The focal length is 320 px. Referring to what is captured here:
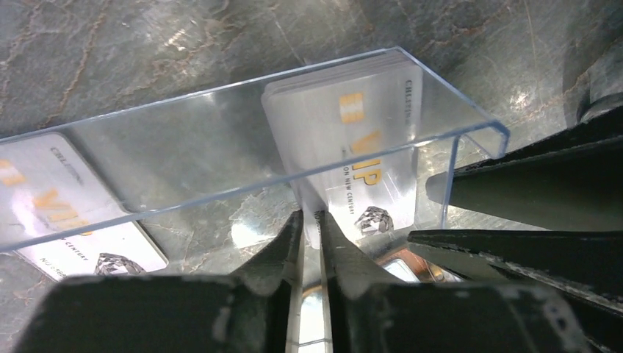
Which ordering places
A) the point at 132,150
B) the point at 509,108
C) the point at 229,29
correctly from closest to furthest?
the point at 229,29
the point at 132,150
the point at 509,108

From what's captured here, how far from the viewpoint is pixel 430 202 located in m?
0.169

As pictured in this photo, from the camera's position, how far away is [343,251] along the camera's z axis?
9.5 cm

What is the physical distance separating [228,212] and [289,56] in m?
0.084

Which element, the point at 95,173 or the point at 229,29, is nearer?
the point at 229,29

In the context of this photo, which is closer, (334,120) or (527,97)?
(334,120)

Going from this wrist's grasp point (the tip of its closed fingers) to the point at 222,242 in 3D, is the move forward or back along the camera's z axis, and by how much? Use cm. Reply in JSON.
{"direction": "forward", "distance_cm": 2.7}

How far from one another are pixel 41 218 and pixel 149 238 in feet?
0.149

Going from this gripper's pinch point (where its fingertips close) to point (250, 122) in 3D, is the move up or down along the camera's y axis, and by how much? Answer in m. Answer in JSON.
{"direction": "up", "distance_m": 0.041}

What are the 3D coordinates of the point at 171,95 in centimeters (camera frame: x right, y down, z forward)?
(-5.5, -3.1, 12.0)

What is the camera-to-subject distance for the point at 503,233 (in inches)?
3.76

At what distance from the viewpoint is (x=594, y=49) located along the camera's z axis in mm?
140

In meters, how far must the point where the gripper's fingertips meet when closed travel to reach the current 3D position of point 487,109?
0.097

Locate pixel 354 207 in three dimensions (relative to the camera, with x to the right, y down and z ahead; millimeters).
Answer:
(18, 13, 149)

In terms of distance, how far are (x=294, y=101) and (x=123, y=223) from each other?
107mm

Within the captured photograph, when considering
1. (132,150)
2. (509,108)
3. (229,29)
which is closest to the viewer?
(229,29)

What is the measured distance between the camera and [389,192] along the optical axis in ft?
0.492

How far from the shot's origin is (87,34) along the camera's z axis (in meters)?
0.103

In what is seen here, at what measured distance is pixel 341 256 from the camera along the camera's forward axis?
0.297ft

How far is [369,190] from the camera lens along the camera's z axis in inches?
5.71

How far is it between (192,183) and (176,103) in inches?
1.58

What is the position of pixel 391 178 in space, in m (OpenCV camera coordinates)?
(0.034, 0.000, 0.145)

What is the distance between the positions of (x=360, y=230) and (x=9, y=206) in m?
0.156

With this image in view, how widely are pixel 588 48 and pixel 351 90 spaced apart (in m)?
0.113

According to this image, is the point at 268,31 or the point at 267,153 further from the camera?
the point at 267,153

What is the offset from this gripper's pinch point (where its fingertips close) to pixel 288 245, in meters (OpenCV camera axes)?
(-0.007, 0.003, -0.050)

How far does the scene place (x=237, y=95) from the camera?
12.4cm
